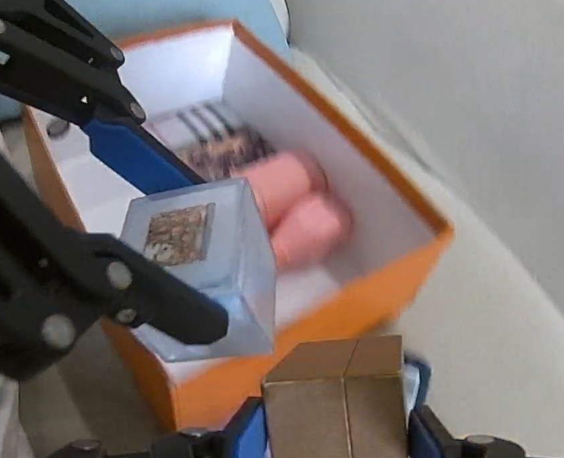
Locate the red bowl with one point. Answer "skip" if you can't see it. skip
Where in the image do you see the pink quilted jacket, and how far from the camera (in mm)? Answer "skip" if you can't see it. skip
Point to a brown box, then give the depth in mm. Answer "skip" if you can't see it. column 341, row 434, 117mm
